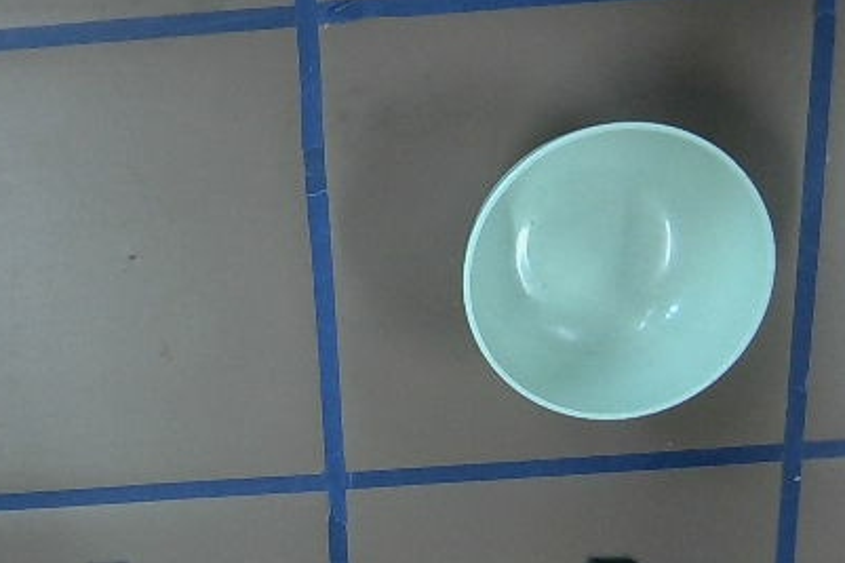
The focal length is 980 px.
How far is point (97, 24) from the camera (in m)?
0.452
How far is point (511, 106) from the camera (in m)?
0.460
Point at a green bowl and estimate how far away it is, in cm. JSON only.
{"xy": [622, 247], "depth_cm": 47.0}
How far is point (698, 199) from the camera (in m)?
0.444
